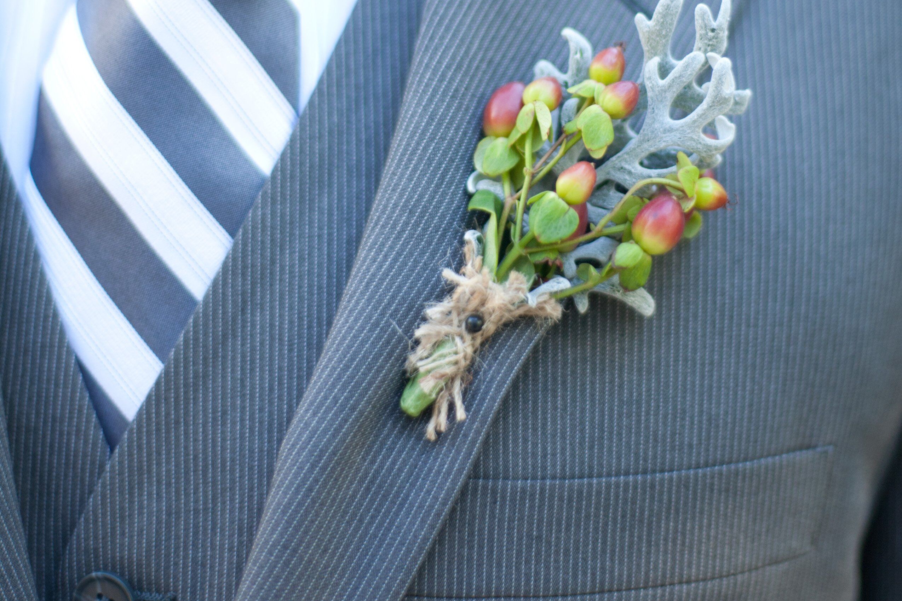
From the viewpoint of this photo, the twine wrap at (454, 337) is 49.2 cm away.
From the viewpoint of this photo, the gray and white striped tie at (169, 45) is 53.0 cm away.
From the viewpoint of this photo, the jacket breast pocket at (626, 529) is 51.0 cm away.
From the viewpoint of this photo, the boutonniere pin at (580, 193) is 49.0 cm away.
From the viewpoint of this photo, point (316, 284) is 50.7 cm away.
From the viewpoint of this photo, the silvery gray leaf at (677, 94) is 50.6 cm away.
